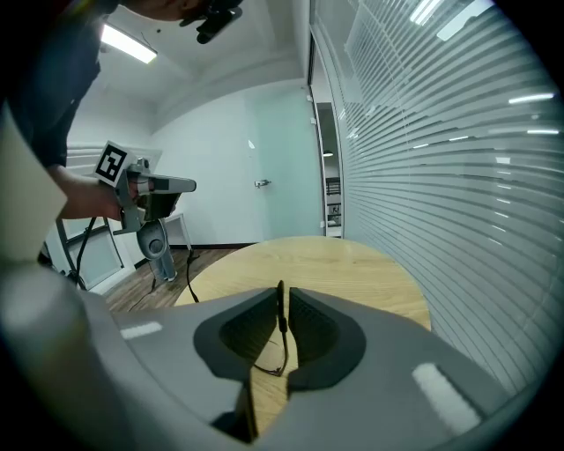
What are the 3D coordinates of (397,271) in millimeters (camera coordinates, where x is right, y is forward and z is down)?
(298, 281, 128)

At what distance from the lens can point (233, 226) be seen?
2.056 m

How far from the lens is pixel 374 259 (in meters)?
0.351

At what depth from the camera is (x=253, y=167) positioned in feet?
5.695

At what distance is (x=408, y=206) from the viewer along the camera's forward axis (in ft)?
1.059

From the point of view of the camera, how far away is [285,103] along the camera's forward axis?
1.411m

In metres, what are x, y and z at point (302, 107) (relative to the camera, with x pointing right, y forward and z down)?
(0.221, 1.409, -1.513)

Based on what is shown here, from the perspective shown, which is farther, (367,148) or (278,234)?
(278,234)

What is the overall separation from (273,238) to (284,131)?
151.6 centimetres

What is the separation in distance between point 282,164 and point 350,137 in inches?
46.08

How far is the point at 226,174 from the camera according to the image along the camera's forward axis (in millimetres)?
1808

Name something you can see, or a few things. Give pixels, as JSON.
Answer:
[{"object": "glasses", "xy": [280, 318]}]

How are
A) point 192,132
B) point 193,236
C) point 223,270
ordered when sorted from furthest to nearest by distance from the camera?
point 193,236 → point 192,132 → point 223,270

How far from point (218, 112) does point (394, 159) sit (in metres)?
2.303

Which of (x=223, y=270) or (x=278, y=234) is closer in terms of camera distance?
(x=223, y=270)

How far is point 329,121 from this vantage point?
1.658 metres

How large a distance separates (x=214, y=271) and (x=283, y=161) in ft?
5.338

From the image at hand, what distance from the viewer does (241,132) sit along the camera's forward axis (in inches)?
62.80
